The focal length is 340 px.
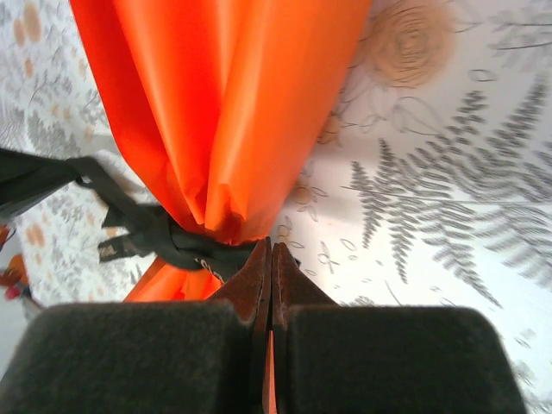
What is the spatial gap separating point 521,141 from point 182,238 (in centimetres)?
17.1

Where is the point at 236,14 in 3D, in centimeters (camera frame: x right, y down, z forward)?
(-1.7, -7.7, 13.6)

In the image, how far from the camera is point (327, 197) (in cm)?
20.0

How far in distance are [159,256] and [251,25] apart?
14.5cm

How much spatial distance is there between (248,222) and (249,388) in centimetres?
11.5

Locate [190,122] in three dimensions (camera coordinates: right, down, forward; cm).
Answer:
(-4.1, -3.9, 15.9)

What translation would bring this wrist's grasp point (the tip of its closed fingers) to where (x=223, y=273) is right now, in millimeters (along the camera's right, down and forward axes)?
(-27, 17, 30)

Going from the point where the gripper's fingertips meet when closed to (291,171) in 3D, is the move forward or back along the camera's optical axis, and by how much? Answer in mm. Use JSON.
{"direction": "forward", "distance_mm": 21}

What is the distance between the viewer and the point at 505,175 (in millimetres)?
145

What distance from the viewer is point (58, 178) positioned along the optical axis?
1.056 feet

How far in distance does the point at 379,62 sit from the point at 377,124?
0.030 meters

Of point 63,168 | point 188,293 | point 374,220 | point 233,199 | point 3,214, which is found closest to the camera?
point 233,199

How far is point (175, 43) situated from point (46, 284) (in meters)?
0.571

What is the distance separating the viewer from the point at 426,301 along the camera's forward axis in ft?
0.589

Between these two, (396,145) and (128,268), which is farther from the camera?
(128,268)

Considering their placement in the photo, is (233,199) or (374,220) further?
(374,220)

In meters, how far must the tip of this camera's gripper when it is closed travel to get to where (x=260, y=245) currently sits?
0.014

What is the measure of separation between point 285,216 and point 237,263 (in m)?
0.057

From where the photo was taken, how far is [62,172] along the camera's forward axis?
325 mm

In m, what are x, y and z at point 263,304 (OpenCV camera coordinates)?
(-0.003, 0.024, 0.082)

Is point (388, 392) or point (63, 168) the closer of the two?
point (388, 392)

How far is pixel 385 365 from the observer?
0.031m

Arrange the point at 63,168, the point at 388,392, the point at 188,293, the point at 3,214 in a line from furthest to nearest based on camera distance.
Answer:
the point at 63,168, the point at 3,214, the point at 188,293, the point at 388,392

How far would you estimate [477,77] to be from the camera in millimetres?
143

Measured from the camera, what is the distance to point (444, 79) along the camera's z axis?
15.0 cm

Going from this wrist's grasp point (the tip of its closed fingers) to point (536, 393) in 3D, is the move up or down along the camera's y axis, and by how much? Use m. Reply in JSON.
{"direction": "down", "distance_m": 0.069}

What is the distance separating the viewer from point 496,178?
5.81 inches
